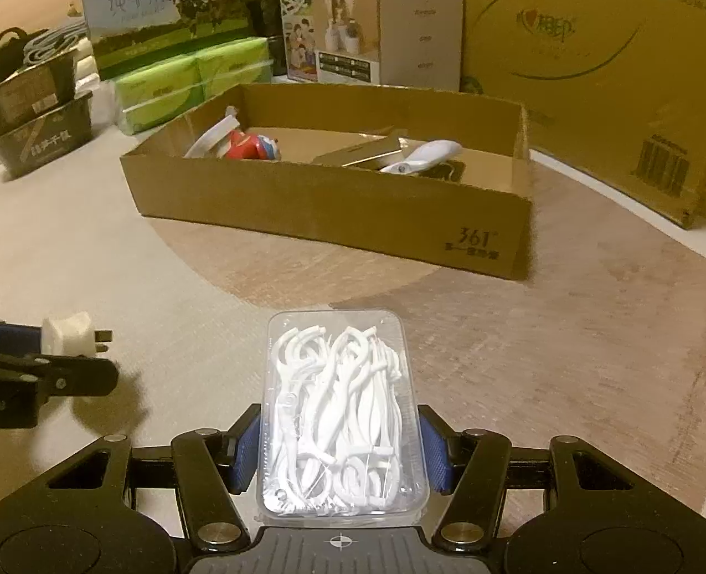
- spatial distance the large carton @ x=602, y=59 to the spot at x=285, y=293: 0.381 m
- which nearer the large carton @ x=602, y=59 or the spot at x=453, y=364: the spot at x=453, y=364
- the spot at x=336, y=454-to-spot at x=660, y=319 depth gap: 0.125 m
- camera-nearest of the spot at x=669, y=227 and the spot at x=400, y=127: the spot at x=669, y=227
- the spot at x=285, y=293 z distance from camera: 0.270 m
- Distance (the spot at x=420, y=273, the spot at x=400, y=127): 0.231 m
